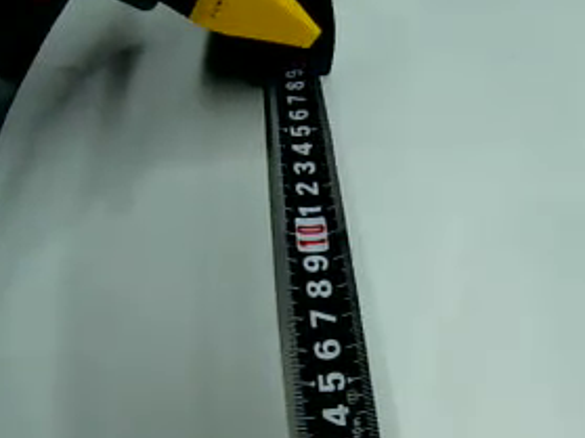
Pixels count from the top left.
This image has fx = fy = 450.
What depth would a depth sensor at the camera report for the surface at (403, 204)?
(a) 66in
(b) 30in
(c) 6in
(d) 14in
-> (c)
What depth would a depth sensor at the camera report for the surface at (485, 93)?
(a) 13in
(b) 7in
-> (b)
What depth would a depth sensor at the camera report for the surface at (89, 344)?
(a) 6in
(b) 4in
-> (a)
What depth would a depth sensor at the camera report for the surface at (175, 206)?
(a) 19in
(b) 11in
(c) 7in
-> (c)
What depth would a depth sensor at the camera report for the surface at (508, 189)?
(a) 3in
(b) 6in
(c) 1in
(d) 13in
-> (b)
